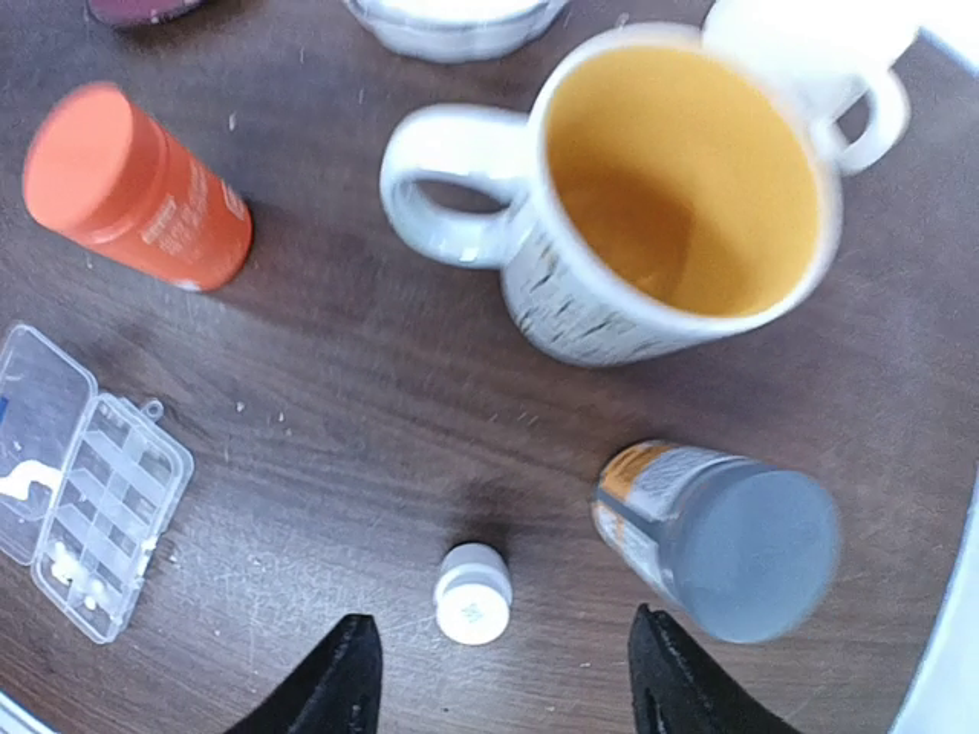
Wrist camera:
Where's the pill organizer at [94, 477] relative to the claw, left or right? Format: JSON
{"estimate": "left"}
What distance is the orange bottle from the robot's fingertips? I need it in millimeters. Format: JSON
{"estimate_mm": 167}
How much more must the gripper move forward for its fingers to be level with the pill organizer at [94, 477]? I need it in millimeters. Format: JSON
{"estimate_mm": 101}
